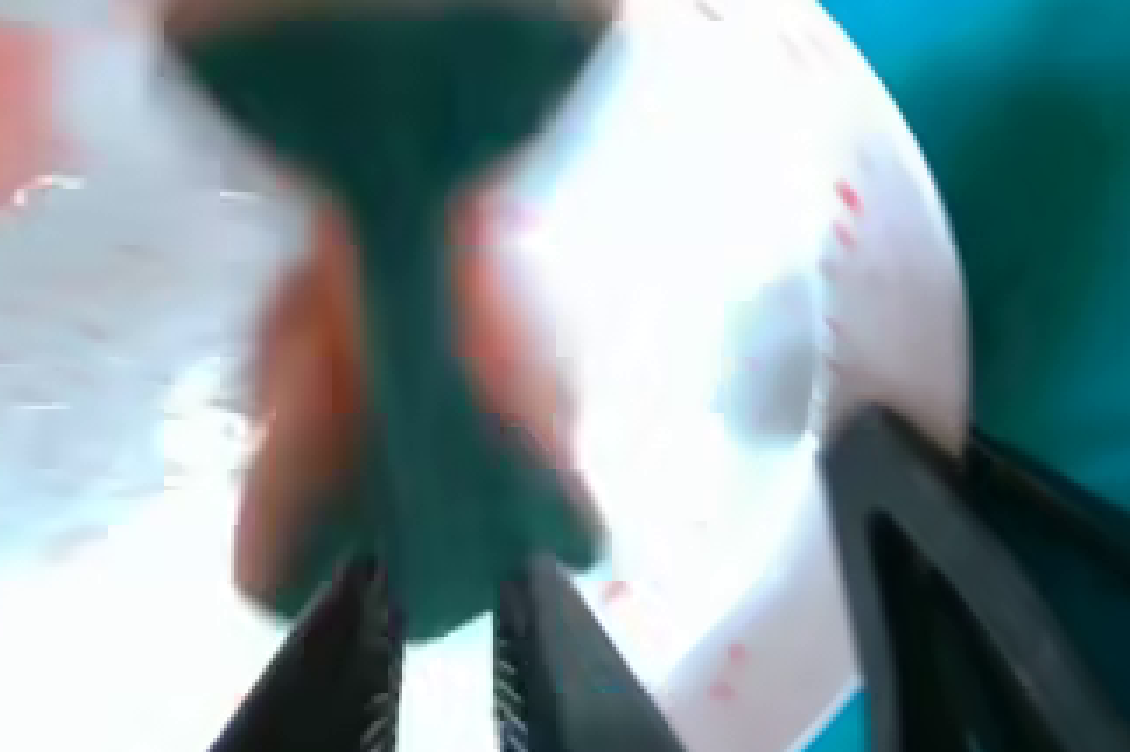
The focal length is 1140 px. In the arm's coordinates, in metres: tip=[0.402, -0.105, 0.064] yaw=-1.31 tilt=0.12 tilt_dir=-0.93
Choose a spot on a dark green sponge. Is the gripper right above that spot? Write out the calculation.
Dark green sponge: at (390, 99)
Where the gripper would land: (389, 267)
Gap right in the image: about 0.000 m
Gap up in the image: about 0.024 m
Image right, in the arm's axes = (cos(yaw), sin(yaw)) = (cos(-1.31), sin(-1.31)) = (0.258, -0.966)
Image up, in the arm's axes = (-sin(yaw), cos(yaw)) = (0.966, 0.258)
Move = gap right * image right + gap up * image up = 0.000 * (0.258, -0.966) + 0.024 * (0.966, 0.258) = (0.023, 0.006) m
New position = tip + move = (0.402, -0.105) + (0.023, 0.006) = (0.425, -0.099) m
Length of the move = sqrt(0.023^2 + 0.006^2) = 0.024 m
Lined up (within 0.02 m)? 0.024 >= 0.02, so no
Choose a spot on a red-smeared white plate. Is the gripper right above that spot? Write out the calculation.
Red-smeared white plate: at (26, 396)
Where the gripper would land: (389, 267)
Gap right in the image: about -0.051 m
Gap up in the image: about -0.019 m
Image right, in the arm's axes = (cos(yaw), sin(yaw)) = (cos(-1.31), sin(-1.31)) = (0.258, -0.966)
Image up, in the arm's axes = (-sin(yaw), cos(yaw)) = (0.966, 0.258)
Move = gap right * image right + gap up * image up = -0.051 * (0.258, -0.966) + (-0.019) * (0.966, 0.258) = (-0.032, 0.044) m
New position = tip + move = (0.402, -0.105) + (-0.032, 0.044) = (0.370, -0.061) m
Length of the move = sqrt((-0.032)^2 + 0.044^2) = 0.054 m
Lined up (within 0.02 m)? 0.054 >= 0.02, so no
